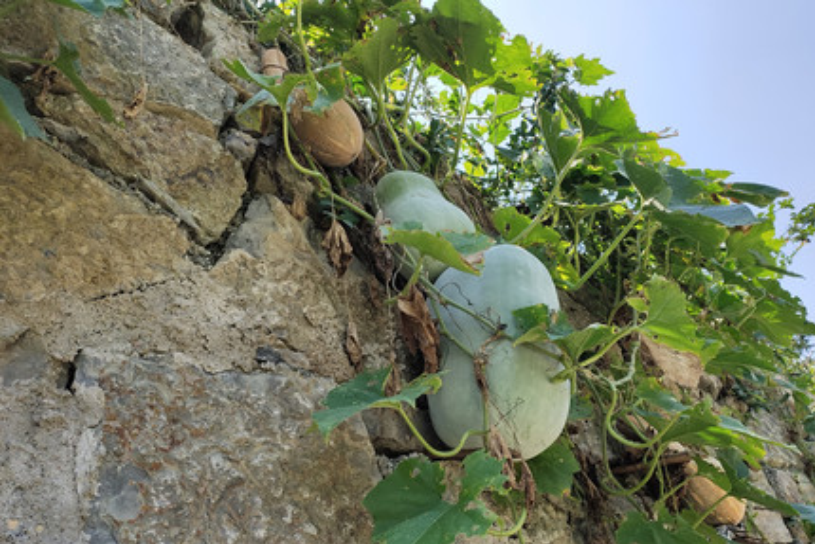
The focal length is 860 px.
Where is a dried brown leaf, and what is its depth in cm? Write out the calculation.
Location: (419, 328)
Edges: (408, 292), (433, 370)
Apparent size = √((433 − 408)² + (370 − 292)²) = 82 px
Physical size ≈ 11.9 cm
Depth = focal length × physical size / apparent size = 860 × 11.9 / 82 = 124.8 cm
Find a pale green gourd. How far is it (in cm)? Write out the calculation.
Location: (505, 362)
Edges: (493, 247), (512, 448)
Apparent size = √((512 − 493)² + (448 − 247)²) = 202 px
Physical size ≈ 29.5 cm
Depth = focal length × physical size / apparent size = 860 × 29.5 / 202 = 125.6 cm
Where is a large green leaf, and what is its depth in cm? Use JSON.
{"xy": [427, 510], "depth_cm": 107.4}
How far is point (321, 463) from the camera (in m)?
1.118
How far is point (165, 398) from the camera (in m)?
1.037
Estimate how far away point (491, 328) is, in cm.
125.5
